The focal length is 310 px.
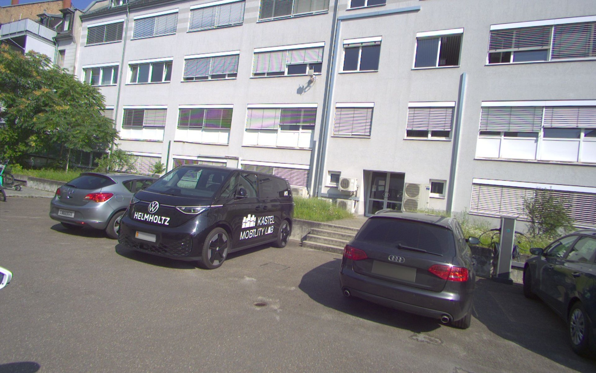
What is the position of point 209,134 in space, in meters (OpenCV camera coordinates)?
(-5.40, -3.53, 18.55)

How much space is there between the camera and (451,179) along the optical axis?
1292cm

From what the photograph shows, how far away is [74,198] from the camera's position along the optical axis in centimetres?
664

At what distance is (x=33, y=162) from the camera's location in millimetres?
21859

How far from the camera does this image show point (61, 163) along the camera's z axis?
64.4ft

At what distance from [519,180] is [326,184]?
26.0ft

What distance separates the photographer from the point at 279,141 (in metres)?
16.6

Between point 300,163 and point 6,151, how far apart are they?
1718 centimetres

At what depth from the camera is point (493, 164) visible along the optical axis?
12344mm

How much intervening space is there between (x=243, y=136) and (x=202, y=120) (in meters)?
6.07

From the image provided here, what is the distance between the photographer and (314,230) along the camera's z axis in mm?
9193

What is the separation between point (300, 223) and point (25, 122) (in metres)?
17.7

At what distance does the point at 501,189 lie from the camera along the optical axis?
40.3 ft

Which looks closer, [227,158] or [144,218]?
[144,218]

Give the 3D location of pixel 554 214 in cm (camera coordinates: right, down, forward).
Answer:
(680, 50, 816)

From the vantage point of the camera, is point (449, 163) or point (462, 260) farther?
point (449, 163)

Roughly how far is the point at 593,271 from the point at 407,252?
7.43ft

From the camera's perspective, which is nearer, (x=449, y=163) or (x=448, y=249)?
(x=448, y=249)

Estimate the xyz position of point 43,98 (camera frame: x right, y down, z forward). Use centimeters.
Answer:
(-1415, -510, 1692)

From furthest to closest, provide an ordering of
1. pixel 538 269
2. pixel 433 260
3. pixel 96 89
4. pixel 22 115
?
1. pixel 96 89
2. pixel 22 115
3. pixel 538 269
4. pixel 433 260

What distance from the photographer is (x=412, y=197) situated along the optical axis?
13022 mm

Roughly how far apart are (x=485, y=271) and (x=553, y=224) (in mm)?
2548

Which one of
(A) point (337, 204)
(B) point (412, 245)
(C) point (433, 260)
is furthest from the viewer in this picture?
(A) point (337, 204)
